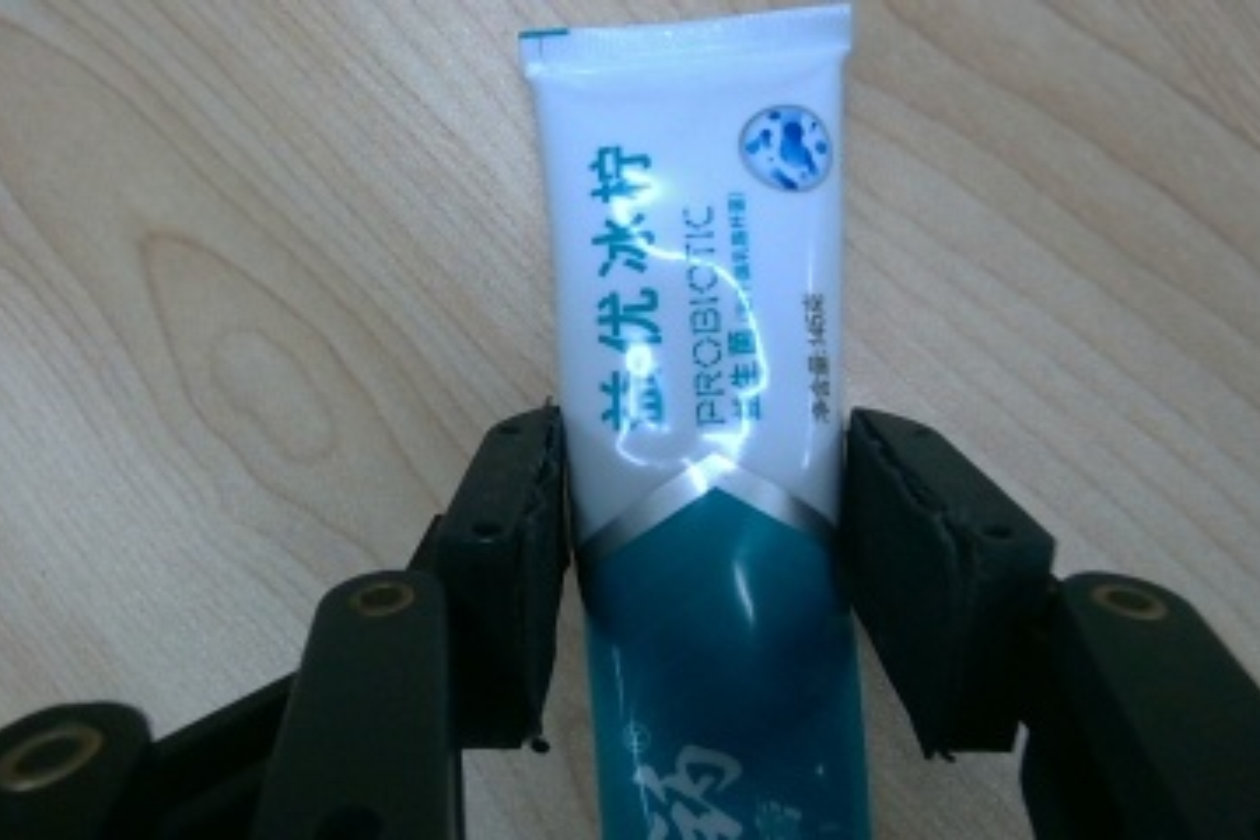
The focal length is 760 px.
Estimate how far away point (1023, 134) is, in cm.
11.3
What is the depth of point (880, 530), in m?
0.081
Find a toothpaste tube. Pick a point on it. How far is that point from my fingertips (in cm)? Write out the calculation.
Where the fingertips would meet: pixel (699, 464), depth ~ 11.2 cm
Toothpaste tube: pixel (687, 110), depth ~ 8.5 cm
Ahead = object depth - fingertip depth = 8.5 - 11.2 = -2.7 cm
Right of the fingertips ~ -0.3 cm
Down from the fingertips ~ -4.1 cm
Total distance = sqrt(ahead**2 + right**2 + down**2) = sqrt((-2.7)**2 + (-0.3)**2 + (-4.1)**2) = 4.9 cm
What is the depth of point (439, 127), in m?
0.117
